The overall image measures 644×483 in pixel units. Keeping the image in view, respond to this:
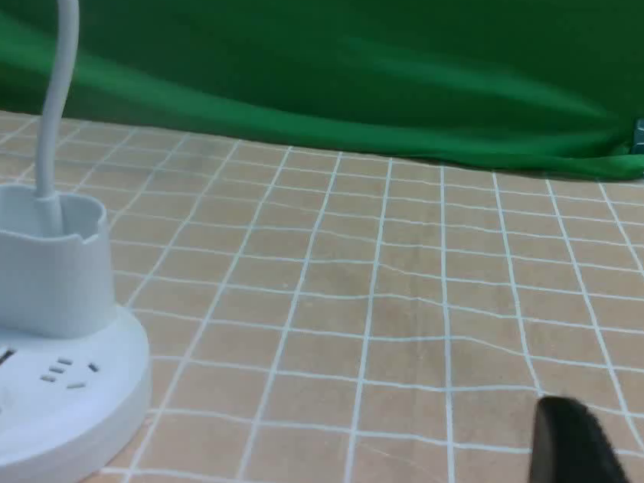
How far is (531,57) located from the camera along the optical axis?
0.592m

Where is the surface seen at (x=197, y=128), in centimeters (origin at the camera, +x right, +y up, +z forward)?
(-11.2, 10.3, 64.9)

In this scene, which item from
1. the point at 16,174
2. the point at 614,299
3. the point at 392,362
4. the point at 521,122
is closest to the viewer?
the point at 392,362

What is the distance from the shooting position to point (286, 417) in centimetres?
34.7

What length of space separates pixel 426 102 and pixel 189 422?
385 millimetres

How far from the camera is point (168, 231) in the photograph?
0.499 m

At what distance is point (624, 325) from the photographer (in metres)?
0.426

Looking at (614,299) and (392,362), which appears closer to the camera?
(392,362)

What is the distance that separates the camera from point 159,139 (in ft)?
2.082

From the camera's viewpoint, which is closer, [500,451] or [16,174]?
[500,451]

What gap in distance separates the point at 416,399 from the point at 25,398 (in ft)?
0.603

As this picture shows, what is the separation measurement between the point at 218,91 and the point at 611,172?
1.199 ft

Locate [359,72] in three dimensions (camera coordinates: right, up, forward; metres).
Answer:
(0.033, 0.149, 0.618)

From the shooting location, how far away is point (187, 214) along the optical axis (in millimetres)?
521

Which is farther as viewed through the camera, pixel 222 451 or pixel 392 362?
pixel 392 362

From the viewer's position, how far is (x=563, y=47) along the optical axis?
583mm

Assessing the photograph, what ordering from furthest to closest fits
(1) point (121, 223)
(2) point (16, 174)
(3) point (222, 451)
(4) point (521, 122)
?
1. (4) point (521, 122)
2. (2) point (16, 174)
3. (1) point (121, 223)
4. (3) point (222, 451)

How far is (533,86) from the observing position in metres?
0.603

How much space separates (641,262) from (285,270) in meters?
0.263

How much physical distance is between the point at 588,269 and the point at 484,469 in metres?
0.218

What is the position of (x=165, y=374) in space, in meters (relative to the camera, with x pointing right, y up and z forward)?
(-0.082, -0.070, 0.372)

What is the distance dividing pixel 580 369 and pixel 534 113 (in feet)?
0.970

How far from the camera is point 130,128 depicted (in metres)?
0.651
